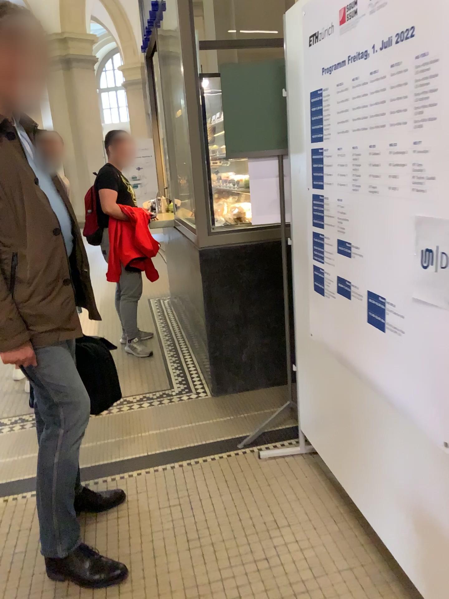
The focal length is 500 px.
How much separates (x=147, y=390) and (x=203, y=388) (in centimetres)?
38

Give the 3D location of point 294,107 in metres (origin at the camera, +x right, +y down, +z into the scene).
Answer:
(0.27, -0.73, 1.91)

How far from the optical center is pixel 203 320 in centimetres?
305

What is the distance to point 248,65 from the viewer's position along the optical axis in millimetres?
2209

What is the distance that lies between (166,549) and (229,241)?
164 centimetres

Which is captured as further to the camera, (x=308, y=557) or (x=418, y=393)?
(x=308, y=557)

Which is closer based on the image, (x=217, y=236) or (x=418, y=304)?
(x=418, y=304)

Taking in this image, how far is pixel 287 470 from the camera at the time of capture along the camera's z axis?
2.31 meters

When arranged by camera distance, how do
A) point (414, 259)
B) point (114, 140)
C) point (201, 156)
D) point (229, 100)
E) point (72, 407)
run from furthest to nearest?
point (114, 140) > point (201, 156) > point (229, 100) > point (72, 407) > point (414, 259)

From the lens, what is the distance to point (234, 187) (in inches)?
131

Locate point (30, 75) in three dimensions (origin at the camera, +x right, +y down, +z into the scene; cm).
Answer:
(-63, -72, 160)

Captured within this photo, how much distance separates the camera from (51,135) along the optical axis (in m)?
1.82

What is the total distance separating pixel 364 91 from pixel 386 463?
112 centimetres

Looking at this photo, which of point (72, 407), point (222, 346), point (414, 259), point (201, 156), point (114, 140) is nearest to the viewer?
point (414, 259)

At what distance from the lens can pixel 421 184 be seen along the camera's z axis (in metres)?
1.20

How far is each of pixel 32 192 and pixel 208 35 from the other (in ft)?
6.08

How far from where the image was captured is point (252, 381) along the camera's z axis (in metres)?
3.12

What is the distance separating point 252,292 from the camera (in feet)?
9.79

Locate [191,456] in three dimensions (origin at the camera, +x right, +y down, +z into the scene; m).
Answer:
(-0.17, 0.79, 2.50)

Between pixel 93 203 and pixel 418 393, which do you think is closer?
pixel 418 393

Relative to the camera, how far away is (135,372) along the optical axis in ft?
12.0

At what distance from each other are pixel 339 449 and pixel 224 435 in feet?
2.75

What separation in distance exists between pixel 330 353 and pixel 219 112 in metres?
1.51
